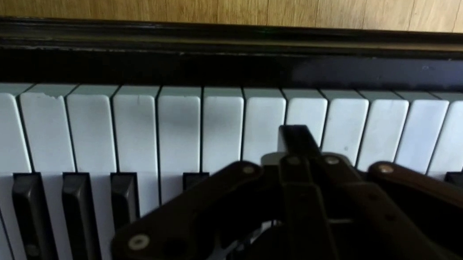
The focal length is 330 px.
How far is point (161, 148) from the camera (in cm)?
18.4
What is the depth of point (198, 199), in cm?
10.3
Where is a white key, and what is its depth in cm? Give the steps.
Pixel: (134, 98)
Endpoints: (117, 151), (157, 151)
Span in the image = 157 − 117 = 40 px
True span ≈ 2.2 cm
Depth = focal length × true span ÷ span in the image = 330 × 2.2 ÷ 40 = 18.2 cm
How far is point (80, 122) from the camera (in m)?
0.17
